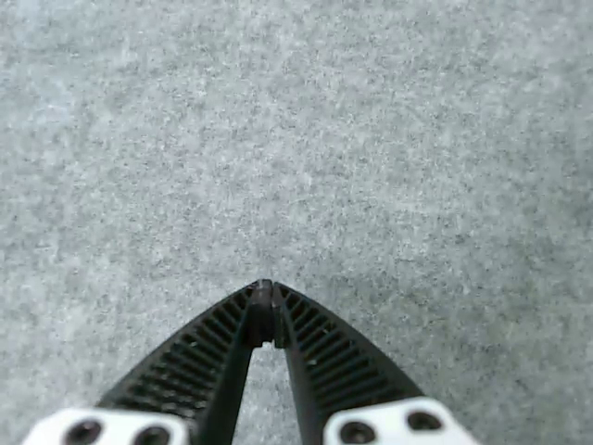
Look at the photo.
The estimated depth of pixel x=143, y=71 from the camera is 18.4 cm.
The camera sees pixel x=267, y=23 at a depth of 18.4 cm.
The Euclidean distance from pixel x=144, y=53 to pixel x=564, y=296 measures 19.0 cm.
